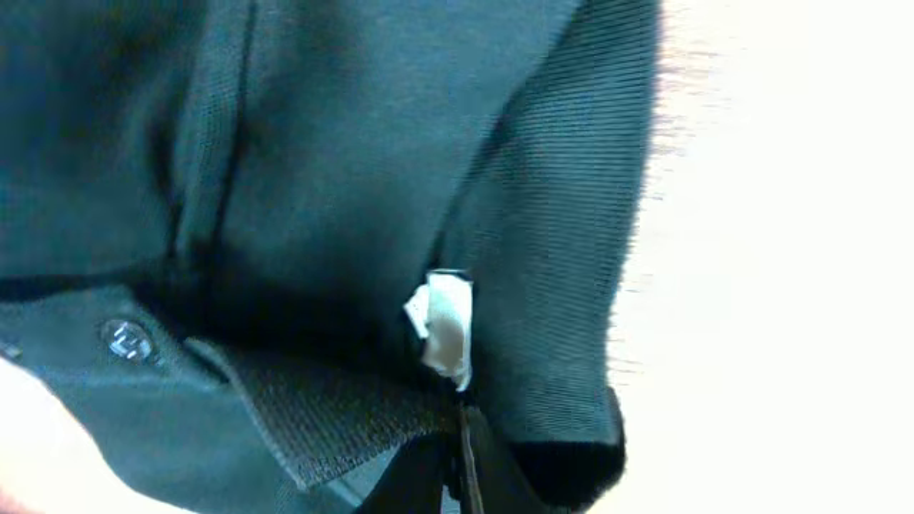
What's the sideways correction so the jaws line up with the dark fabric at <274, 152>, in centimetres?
left: 5.3 cm
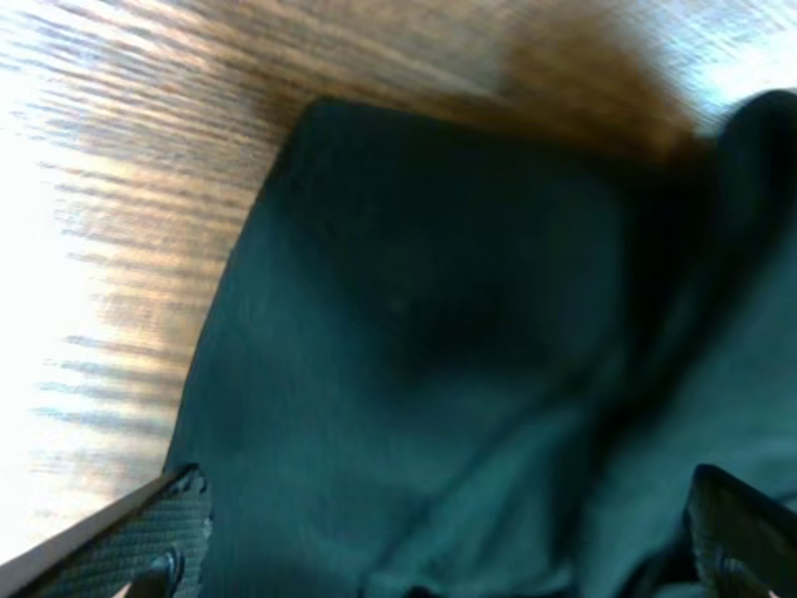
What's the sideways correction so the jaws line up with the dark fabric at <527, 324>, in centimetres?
right: 1.5 cm
